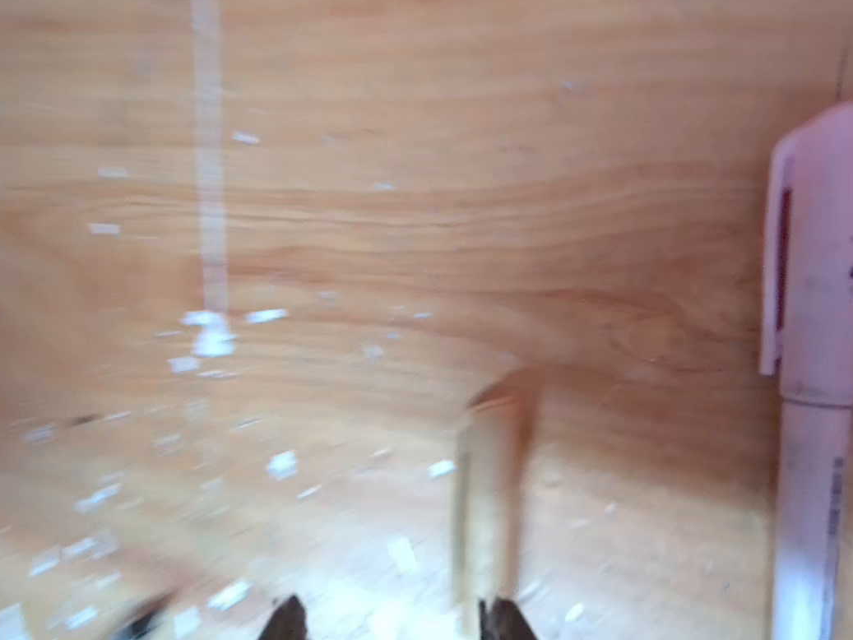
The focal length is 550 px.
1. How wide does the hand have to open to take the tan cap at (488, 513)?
2.0 centimeters
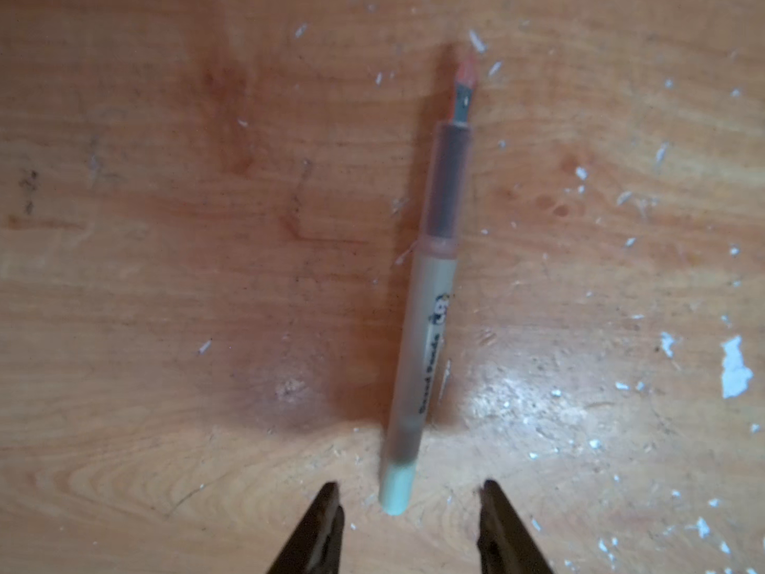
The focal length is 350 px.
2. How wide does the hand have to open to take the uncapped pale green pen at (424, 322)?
1.2 centimeters
